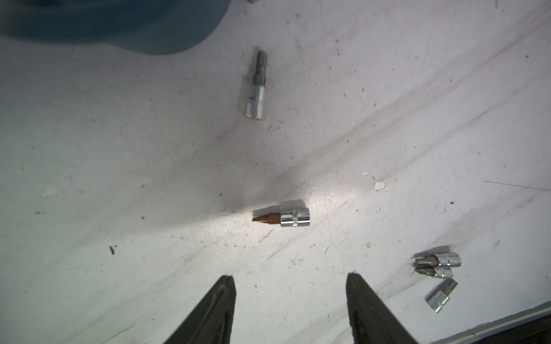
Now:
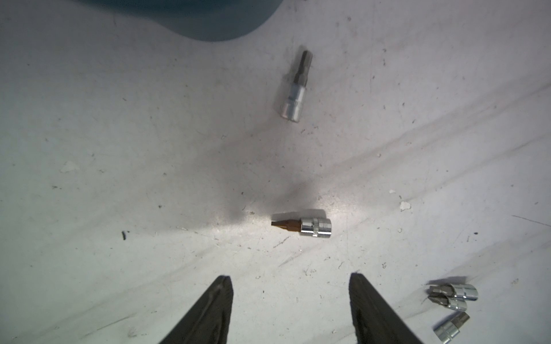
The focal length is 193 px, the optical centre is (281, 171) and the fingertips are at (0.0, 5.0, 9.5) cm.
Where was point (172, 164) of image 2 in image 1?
[148, 175]
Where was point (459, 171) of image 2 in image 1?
[426, 145]
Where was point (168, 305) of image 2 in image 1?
[165, 311]
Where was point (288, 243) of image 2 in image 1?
[273, 236]
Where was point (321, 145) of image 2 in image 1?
[290, 139]
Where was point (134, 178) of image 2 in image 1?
[114, 193]
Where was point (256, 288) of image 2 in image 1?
[249, 284]
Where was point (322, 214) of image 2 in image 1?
[301, 204]
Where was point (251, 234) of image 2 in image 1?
[235, 232]
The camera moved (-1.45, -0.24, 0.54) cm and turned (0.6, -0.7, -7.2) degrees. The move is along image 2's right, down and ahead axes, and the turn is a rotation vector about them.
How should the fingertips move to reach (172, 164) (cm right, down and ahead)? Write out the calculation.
Match in image 1: (148, 175)
Lens distortion: small
With the camera's turn undone = (148, 175) rotated by (-0.6, 0.7, 7.2) degrees = (152, 161)
Disparity in x = 152 - 172 = -20 px
Pixels from centre = 152 - 281 = -129 px
Depth = (focal length * move right - pixels from centre * move ahead) / disparity = (193 * (-1.45) - (-129) * 0.54) / (-20) = (-279.85 - (-69.66)) / (-20) = -210.19 / (-20) = 10.5 cm
Right of the camera = (x - centre x) * depth / focal length = (172 - 281) * 10.5 / 193 = -5.9 cm
Down from the camera = (y - centre y) * depth / focal length = (164 - 171) * 10.5 / 193 = -0.4 cm
From the fingertips = (right, down, depth) - fingertips = (-5.9, -0.4, 10.5) - (0.0, 5.0, 9.5) = (-5.9, -5.4, 1.0) cm
If I closed now, would that point be between the fingertips? no
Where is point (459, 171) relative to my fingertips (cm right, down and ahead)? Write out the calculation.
Match in image 1: (426, 145)
Lens distortion: small
With the camera's turn undone = (426, 145) rotated by (-0.6, 0.7, 7.2) degrees = (432, 165)
Disparity in x = 432 - 459 = -27 px
Pixels from centre = 432 - 281 = 151 px
Depth = (focal length * move right - pixels from centre * move ahead) / disparity = (193 * (-1.45) - 151 * 0.54) / (-27) = (-279.85 - 81.54) / (-27) = -361.39 / (-27) = 13.4 cm
Right of the camera = (x - centre x) * depth / focal length = (459 - 281) * 13.4 / 193 = 12.4 cm
Down from the camera = (y - centre y) * depth / focal length = (171 - 171) * 13.4 / 193 = 0.0 cm
From the fingertips = (right, down, depth) - fingertips = (12.4, 0.0, 13.4) - (0.0, 5.0, 9.5) = (12.4, -5.0, 3.9) cm
If I closed now, would that point be between the fingertips? no
